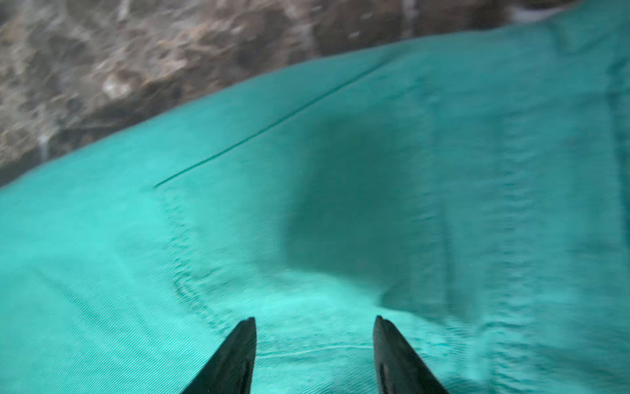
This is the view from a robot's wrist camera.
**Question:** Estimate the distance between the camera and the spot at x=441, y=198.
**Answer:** Somewhere near 107 mm.

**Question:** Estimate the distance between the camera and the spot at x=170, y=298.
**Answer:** Somewhere near 143 mm.

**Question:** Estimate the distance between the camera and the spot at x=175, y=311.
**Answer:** Somewhere near 145 mm.

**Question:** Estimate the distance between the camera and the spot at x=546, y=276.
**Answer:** Somewhere near 101 mm.

